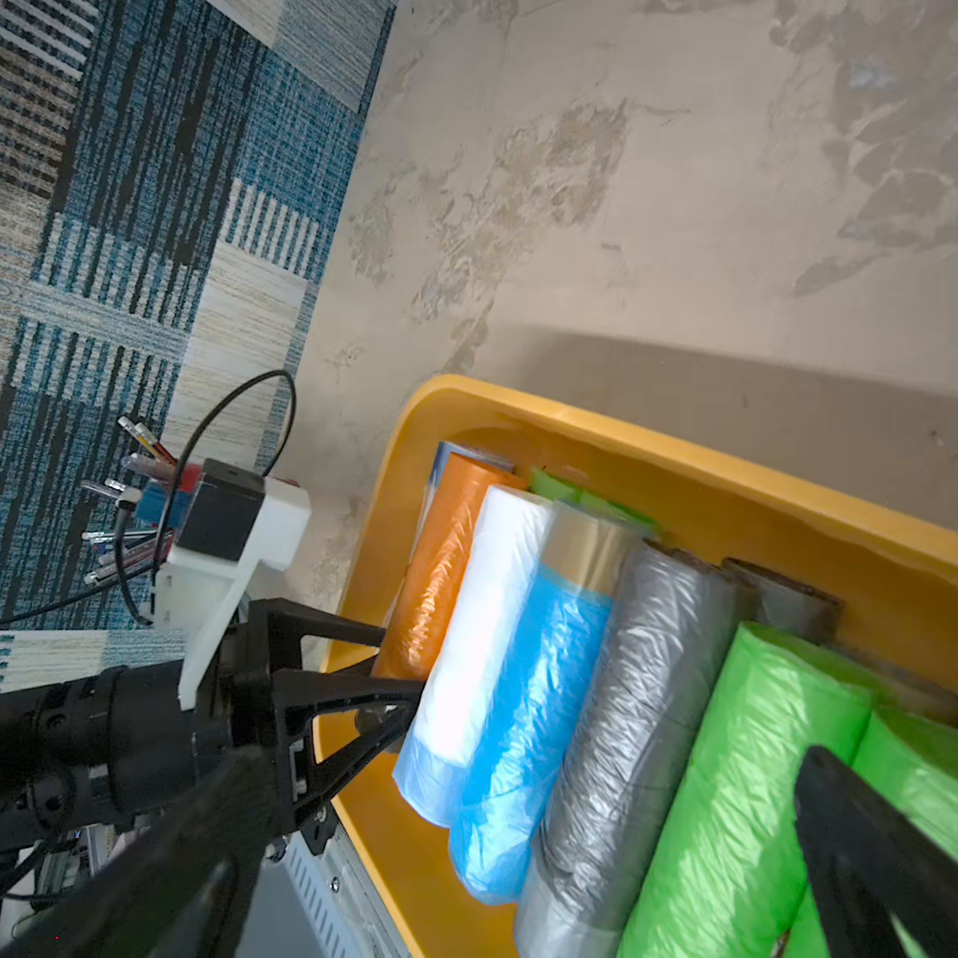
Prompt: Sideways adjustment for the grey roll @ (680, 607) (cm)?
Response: right: 4.9

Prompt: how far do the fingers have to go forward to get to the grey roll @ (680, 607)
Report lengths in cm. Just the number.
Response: 8.1

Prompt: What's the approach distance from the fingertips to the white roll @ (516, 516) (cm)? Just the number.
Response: 15.0

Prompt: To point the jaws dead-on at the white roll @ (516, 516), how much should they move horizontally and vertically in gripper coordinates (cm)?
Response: left: 0.8 and down: 3.8

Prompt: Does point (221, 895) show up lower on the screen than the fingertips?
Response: yes

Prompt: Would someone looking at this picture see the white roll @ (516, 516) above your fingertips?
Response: yes

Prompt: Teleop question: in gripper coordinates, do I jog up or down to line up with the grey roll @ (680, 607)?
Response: down

